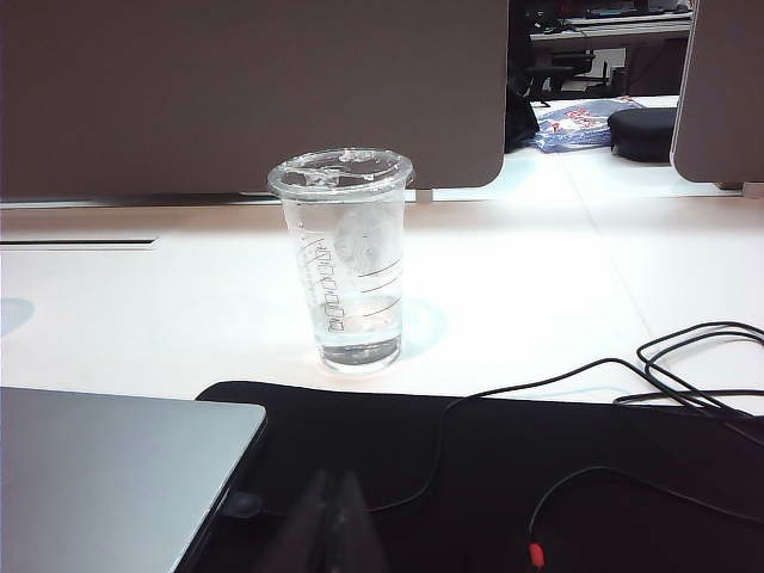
[request] is the laptop at pixel <109, 479> left of the jaws
[reply] yes
[request] Is the laptop at pixel <109, 479> still farther away than 20 centimetres along the line the tool tip is pointing?
[reply] no
